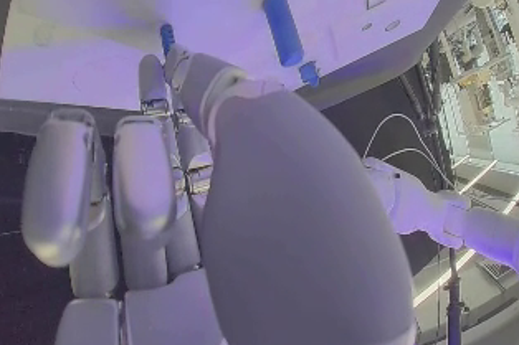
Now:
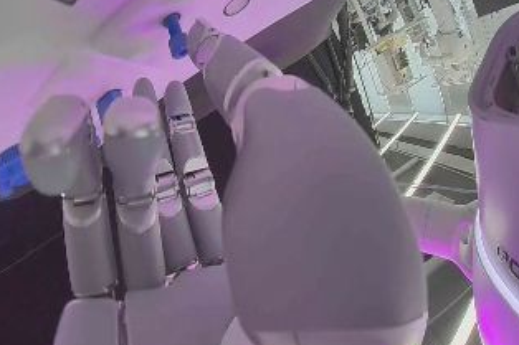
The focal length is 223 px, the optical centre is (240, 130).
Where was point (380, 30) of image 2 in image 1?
[465, 63]
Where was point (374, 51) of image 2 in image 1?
[457, 86]
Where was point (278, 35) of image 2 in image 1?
[388, 54]
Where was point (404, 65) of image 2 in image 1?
[486, 104]
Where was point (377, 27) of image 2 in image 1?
[462, 60]
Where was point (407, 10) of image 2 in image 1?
[492, 45]
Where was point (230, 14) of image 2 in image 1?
[384, 30]
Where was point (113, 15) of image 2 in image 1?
[349, 17]
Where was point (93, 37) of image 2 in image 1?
[335, 24]
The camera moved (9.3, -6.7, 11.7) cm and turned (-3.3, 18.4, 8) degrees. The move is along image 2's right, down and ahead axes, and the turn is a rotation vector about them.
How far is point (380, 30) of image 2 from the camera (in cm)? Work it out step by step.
Match in image 1: (465, 63)
Lens distortion: too large to triangulate
Estimated depth ≈ 275.6 cm
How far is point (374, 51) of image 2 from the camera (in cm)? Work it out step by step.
Match in image 1: (457, 86)
Lens distortion: too large to triangulate
Estimated depth ≈ 254.0 cm
